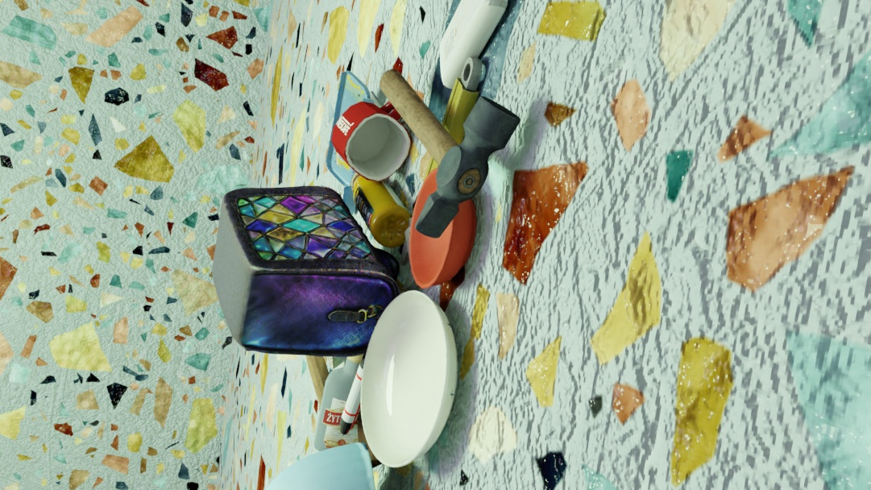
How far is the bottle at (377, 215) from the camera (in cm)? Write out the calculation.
Edge pixels: (357, 174), (400, 246)
Physical size parallel to the image plane ≈ 10.9 cm
Size in the image = √((400 - 357)² + (246 - 174)²) = 84 px
Focal length ≈ 740 px
Distance = focal length · physical size / size in the image = 740 · 10.9 / 84 = 96.0 cm
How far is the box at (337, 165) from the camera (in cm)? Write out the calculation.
Edge pixels: (344, 71), (354, 211)
Physical size parallel to the image plane ≈ 21.6 cm
Size in the image = √((354 - 344)² + (211 - 71)²) = 140 px
Distance = focal length · physical size / size in the image = 740 · 21.6 / 140 = 114.2 cm
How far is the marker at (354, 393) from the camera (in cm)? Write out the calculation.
Edge pixels: (362, 362), (341, 433)
Physical size parallel to the image plane ≈ 9.1 cm
Size in the image = √((362 - 341)² + (433 - 362)²) = 74 px
Distance = focal length · physical size / size in the image = 740 · 9.1 / 74 = 91.0 cm
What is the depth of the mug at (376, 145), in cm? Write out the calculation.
Edge pixels: (344, 111), (400, 166)
Physical size parallel to the image plane ≈ 10.4 cm
Size in the image = √((400 - 344)² + (166 - 111)²) = 78 px
Distance = focal length · physical size / size in the image = 740 · 10.4 / 78 = 98.7 cm
